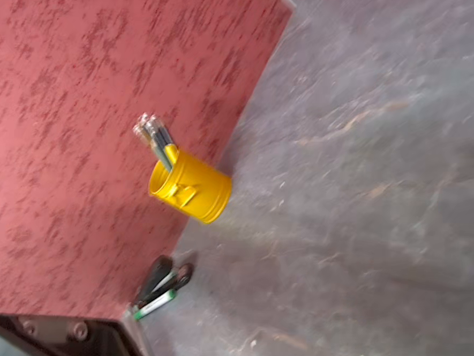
The estimate for the length of the yellow pencil cup is 14.1 cm.
The breadth of the yellow pencil cup is about 8.4 cm.
